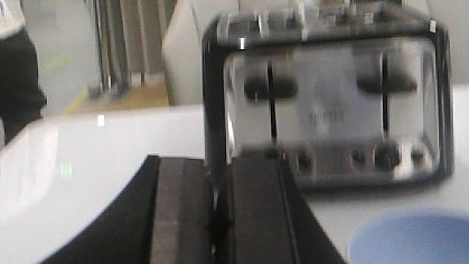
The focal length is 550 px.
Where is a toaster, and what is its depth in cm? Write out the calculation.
Pixel: (337, 91)
Edge pixels: (204, 101), (449, 90)
Size in pixels = √((449 − 204)² + (101 − 90)²) = 245 px
True size ≈ 24.8 cm
Depth = focal length × true size ÷ size in pixels = 550 × 24.8 ÷ 245 = 55.7 cm
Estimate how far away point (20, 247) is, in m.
0.544
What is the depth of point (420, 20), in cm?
58.5
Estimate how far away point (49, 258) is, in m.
0.076
